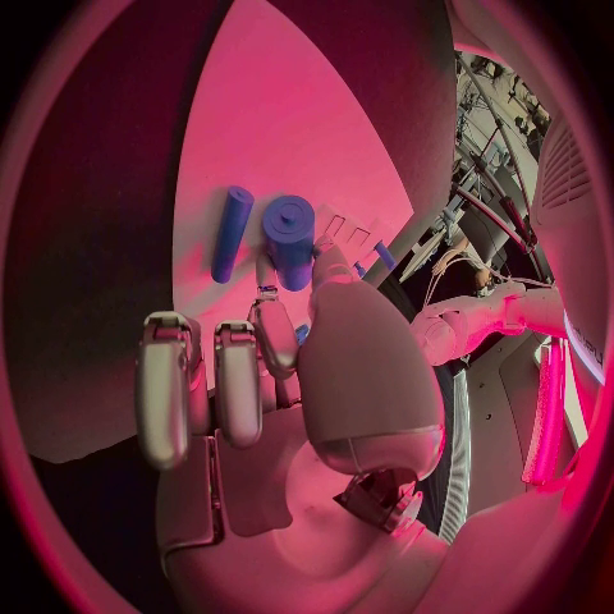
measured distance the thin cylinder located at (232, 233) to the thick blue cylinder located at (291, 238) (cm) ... 4
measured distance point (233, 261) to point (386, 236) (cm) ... 29
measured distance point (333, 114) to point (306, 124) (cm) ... 2
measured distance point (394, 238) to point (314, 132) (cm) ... 34
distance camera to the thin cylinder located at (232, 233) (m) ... 0.09
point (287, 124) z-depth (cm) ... 7
